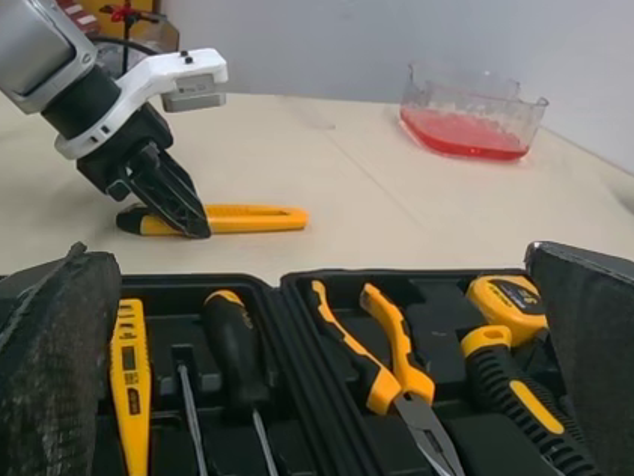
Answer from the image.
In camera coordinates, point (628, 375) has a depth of 7.6 cm.
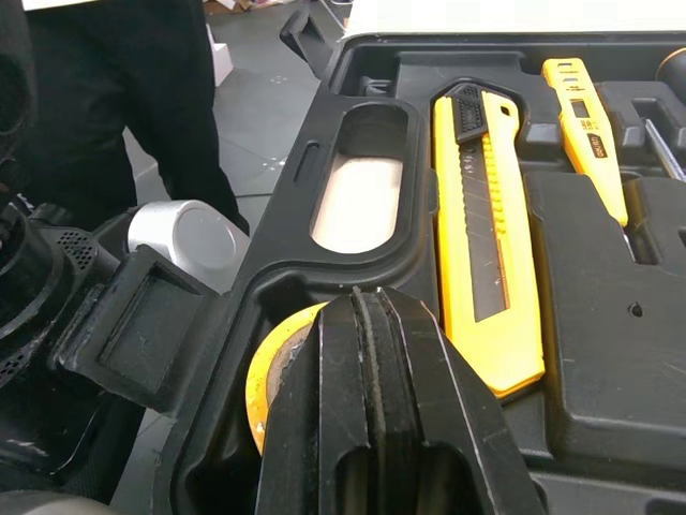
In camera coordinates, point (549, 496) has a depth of 9.0 cm.
